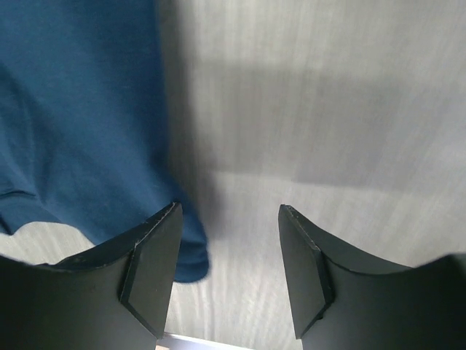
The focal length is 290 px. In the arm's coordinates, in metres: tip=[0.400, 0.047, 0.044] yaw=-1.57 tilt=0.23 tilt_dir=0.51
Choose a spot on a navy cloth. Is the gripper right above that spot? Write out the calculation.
Navy cloth: at (84, 123)
Where the gripper would land: (235, 175)
Error right in the picture: about -0.076 m
Error up in the picture: about 0.037 m
Picture right, in the arm's axes = (cos(yaw), sin(yaw)) = (cos(-1.57), sin(-1.57)) = (0.001, -1.000)
Picture up, in the arm's axes = (-sin(yaw), cos(yaw)) = (1.000, 0.001)
Move = error right * picture right + error up * picture up = -0.076 * (0.001, -1.000) + 0.037 * (1.000, 0.001) = (0.037, 0.076) m
Goal = tip + move = (0.400, 0.047) + (0.037, 0.076) = (0.437, 0.123) m
Distance to move = sqrt(0.037^2 + 0.076^2) = 0.085 m
Lined up (within 0.02 m)? 0.085 >= 0.02, so no
